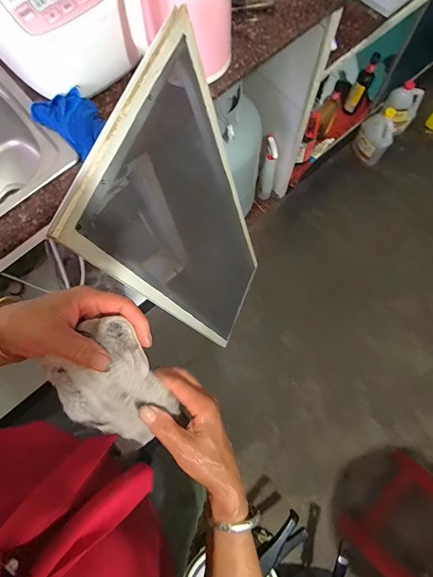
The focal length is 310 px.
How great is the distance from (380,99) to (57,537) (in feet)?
5.356

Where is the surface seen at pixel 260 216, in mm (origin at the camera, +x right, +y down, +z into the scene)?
(196, -324, 1405)

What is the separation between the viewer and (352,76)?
139.2 centimetres

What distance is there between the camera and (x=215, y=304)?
117.7cm

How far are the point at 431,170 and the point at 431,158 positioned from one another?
0.188ft

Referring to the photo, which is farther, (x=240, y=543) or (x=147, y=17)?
(x=147, y=17)

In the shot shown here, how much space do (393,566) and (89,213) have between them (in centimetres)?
145.3

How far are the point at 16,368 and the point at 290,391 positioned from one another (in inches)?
38.95

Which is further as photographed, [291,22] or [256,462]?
[256,462]

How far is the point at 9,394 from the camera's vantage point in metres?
1.088

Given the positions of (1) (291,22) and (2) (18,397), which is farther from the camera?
(2) (18,397)

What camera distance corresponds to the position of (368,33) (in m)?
0.824

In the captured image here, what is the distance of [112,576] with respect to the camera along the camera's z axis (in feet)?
0.727

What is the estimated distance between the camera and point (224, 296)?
118.7cm

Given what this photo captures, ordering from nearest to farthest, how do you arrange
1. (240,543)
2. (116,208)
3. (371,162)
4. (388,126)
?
(240,543) < (116,208) < (388,126) < (371,162)

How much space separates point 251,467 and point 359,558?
58.2cm

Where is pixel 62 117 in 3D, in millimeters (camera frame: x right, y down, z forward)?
(-270, -299, 548)

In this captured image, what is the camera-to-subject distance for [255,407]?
1218 mm

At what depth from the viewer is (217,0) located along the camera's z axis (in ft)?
1.655

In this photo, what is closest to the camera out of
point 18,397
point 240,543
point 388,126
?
point 240,543

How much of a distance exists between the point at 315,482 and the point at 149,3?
1.383m

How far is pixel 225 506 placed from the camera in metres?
0.301

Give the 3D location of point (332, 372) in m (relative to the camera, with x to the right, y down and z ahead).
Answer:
(0.468, 0.338, 1.266)
